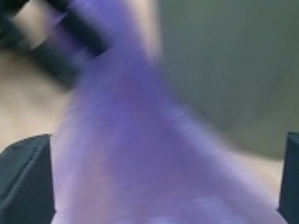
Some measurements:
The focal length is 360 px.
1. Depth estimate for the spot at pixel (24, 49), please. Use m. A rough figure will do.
0.23 m.
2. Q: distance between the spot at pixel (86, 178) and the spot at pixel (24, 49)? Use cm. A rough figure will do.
9 cm.
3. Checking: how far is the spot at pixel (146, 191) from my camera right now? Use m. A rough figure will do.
0.20 m.
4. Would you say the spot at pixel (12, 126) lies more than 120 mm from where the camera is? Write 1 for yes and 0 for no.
1
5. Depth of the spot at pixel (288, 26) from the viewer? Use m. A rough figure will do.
0.16 m.
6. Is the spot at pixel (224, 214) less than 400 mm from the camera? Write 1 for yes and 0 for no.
1
